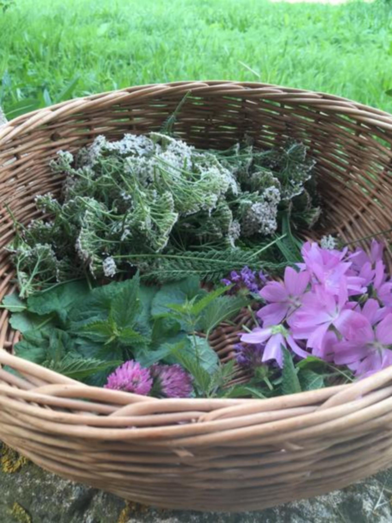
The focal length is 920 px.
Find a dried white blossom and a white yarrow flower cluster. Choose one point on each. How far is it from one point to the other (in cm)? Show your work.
Dried white blossom: at (131, 145), depth ≈ 77.0 cm
White yarrow flower cluster: at (262, 214), depth ≈ 77.0 cm
Difference across the image ≈ 12.4 cm
Depth difference = 77.0 − 77.0 = 0.0 cm
Straight-line distance = √(difference across the image² + depth difference²) = √(12.4² + 0.0²) = 12.4 cm
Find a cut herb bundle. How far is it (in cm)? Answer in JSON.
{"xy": [164, 212], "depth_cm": 71.5}
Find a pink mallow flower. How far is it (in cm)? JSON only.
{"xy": [273, 342], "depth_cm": 63.4}
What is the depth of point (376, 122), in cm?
76.4
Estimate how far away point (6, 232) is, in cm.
75.0
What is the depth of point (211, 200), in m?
0.726
